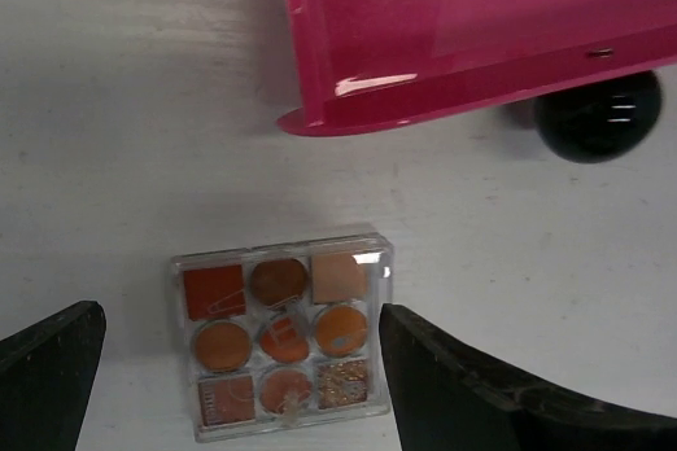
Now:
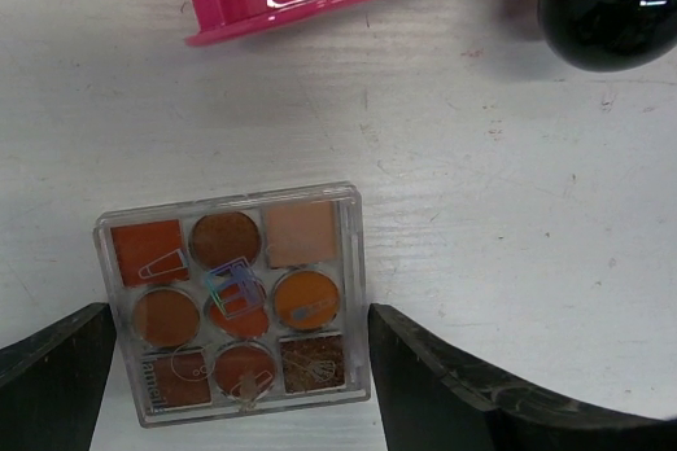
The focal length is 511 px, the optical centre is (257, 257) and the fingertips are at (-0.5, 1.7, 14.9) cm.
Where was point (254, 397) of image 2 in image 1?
[295, 413]
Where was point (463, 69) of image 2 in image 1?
[471, 149]
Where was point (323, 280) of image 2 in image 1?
[356, 314]
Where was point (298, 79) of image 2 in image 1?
[346, 152]
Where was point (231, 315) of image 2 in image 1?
[282, 344]
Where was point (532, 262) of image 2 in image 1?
[514, 300]
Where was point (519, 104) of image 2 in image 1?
[511, 177]
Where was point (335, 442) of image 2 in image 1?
out of view
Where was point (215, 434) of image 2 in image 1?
[251, 448]
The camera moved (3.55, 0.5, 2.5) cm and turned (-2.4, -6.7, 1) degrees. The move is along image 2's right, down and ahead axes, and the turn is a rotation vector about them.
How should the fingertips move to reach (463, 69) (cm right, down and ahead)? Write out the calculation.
Match in image 1: (471, 149)
Lens distortion: small
Without the rotation = (471, 149) rotated by (2.4, 6.7, -1) degrees = (546, 115)
Disparity in x = 546 - 463 = 83 px
Pixels from centre = 546 - 257 = 289 px
Depth = (focal length × move right - pixels from centre × move ahead) / disparity = (511 × 3.55 - 289 × 2.5) / 83 = (1814.05 - 722.5) / 83 = 1091.55 / 83 = 13.2 cm
Right of the camera = (x - centre x) × depth / focal length = (463 - 257) × 13.2 / 511 = 5.3 cm
Down from the camera = (y - centre y) × depth / focal length = (69 - 257) × 13.2 / 511 = -4.9 cm
Offset = (right, down, depth) - fingertips = (5.3, -4.9, 13.2) - (-0.5, 1.7, 14.9) = (5.8, -6.6, -1.7) cm
If I closed now, would that point be between the fingertips? no
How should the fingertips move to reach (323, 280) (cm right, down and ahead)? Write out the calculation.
Match in image 1: (356, 314)
Lens distortion: small
Without the rotation = (356, 314) rotated by (2.4, 6.7, -1) degrees = (420, 291)
Disparity in x = 420 - 323 = 97 px
Pixels from centre = 420 - 257 = 163 px
Depth = (focal length × move right - pixels from centre × move ahead) / disparity = (511 × 3.55 - 163 × 2.5) / 97 = (1814.05 - 407.5) / 97 = 1406.55 / 97 = 14.5 cm
Right of the camera = (x - centre x) × depth / focal length = (323 - 257) × 14.5 / 511 = 1.9 cm
Down from the camera = (y - centre y) × depth / focal length = (280 - 257) × 14.5 / 511 = 0.7 cm
Offset = (right, down, depth) - fingertips = (1.9, 0.7, 14.5) - (-0.5, 1.7, 14.9) = (2.4, -1.0, -0.4) cm
If I closed now, would that point be between the fingertips? maybe
